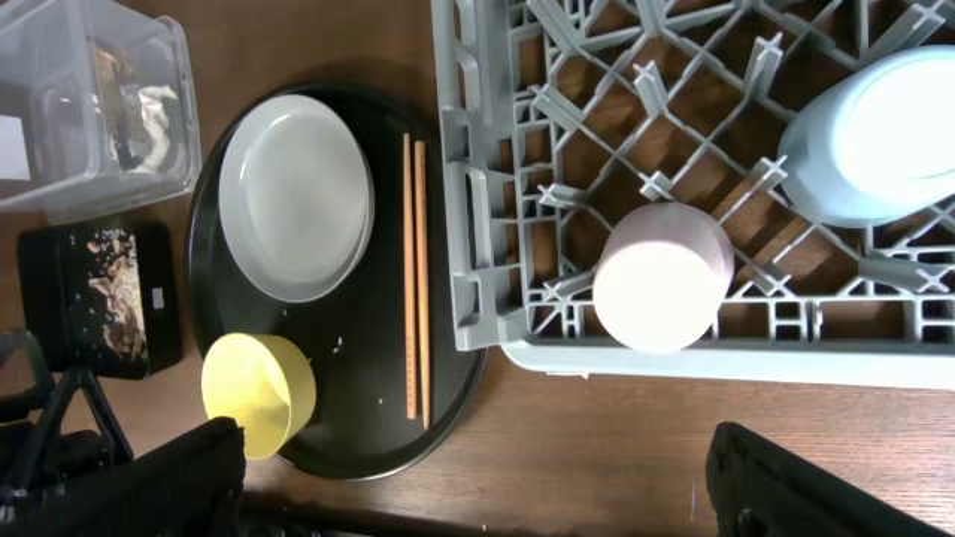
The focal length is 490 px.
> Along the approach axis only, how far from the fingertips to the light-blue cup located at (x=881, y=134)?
12.1 centimeters ahead.
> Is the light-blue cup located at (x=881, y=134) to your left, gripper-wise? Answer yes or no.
No.
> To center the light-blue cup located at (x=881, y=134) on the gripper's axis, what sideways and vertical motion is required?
Go 15.8 centimeters right and 4.0 centimeters up.
